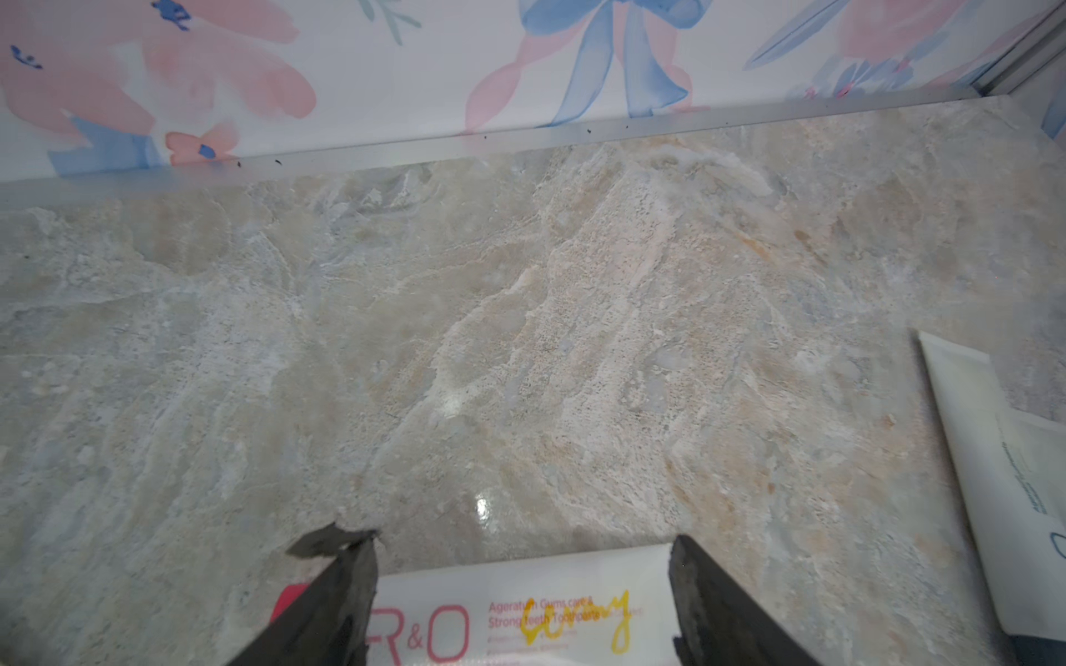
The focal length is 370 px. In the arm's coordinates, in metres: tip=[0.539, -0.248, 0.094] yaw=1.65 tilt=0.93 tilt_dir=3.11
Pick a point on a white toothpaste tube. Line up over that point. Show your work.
White toothpaste tube: pixel (518, 613)
Spot straight below the gripper: (503, 537)
Gap right in the image ≈ 0.006 m
Gap up in the image ≈ -0.025 m
Image right, in the arm's axes = (cos(yaw), sin(yaw)) = (cos(1.65), sin(1.65)) = (-0.079, 0.997)
Image up, in the arm's axes = (-sin(yaw), cos(yaw)) = (-0.997, -0.079)
Move = gap right * image right + gap up * image up = 0.006 * (-0.079, 0.997) + (-0.025) * (-0.997, -0.079) = (0.024, 0.008) m
Target = tip + move = (0.539, -0.248) + (0.024, 0.008) = (0.563, -0.240) m
Distance to move = sqrt(0.024^2 + 0.008^2) = 0.025 m
Lined up before the move (within 0.02 m)? 0.025 >= 0.02, so no
